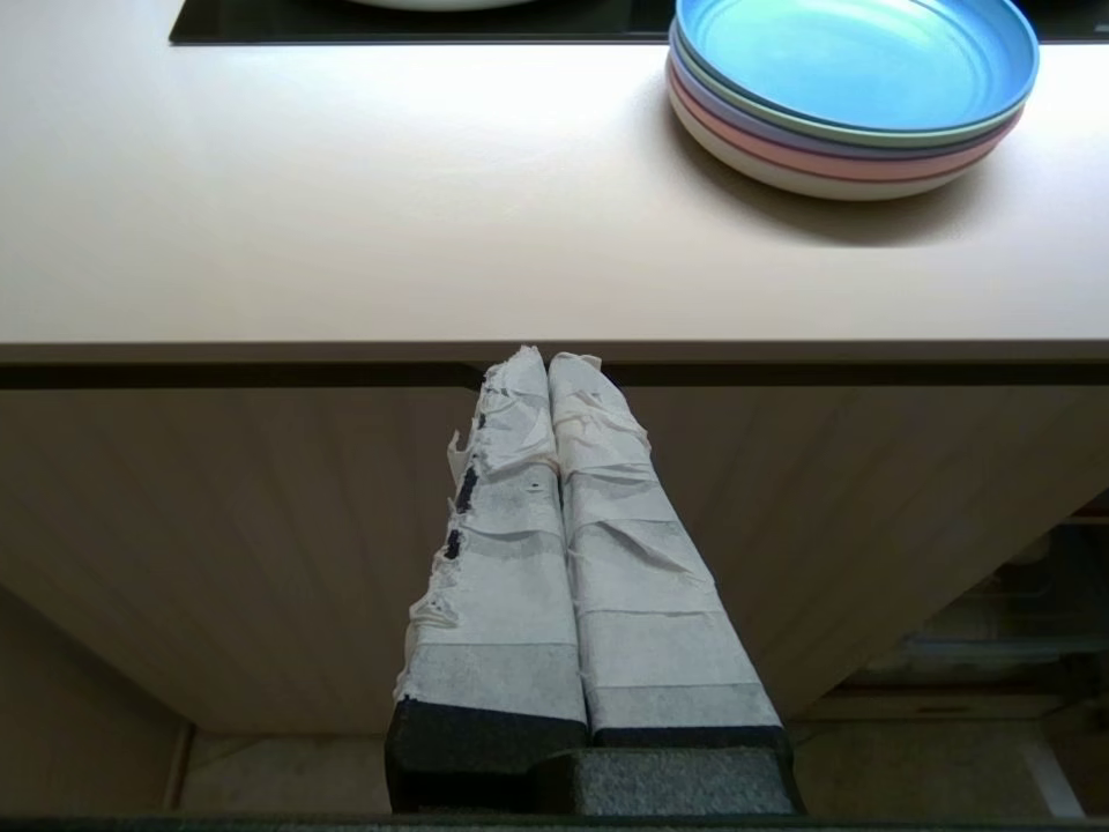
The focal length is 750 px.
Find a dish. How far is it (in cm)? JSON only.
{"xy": [912, 67], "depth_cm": 45.2}
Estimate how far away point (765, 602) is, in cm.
66.7
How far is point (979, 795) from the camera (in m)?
1.110
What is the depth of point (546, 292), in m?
0.395
